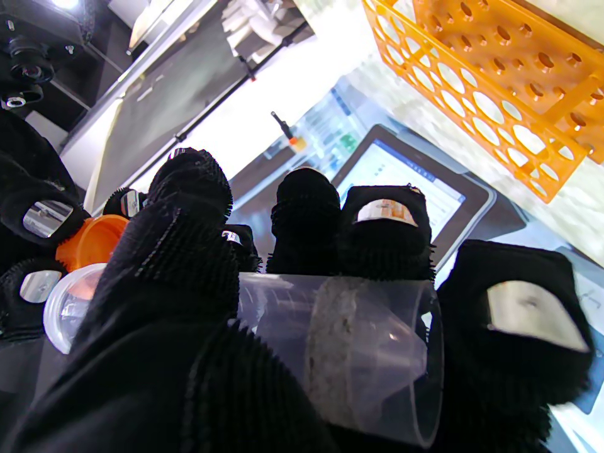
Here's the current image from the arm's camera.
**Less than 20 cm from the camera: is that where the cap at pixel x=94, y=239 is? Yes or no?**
yes

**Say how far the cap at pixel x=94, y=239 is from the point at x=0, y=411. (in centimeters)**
about 312.7 cm

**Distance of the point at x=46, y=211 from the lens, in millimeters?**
about 121 mm

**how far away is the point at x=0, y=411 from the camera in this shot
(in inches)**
about 88.0 in

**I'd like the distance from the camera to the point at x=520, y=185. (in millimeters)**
about 458 mm

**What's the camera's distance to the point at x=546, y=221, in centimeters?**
about 47.5 cm

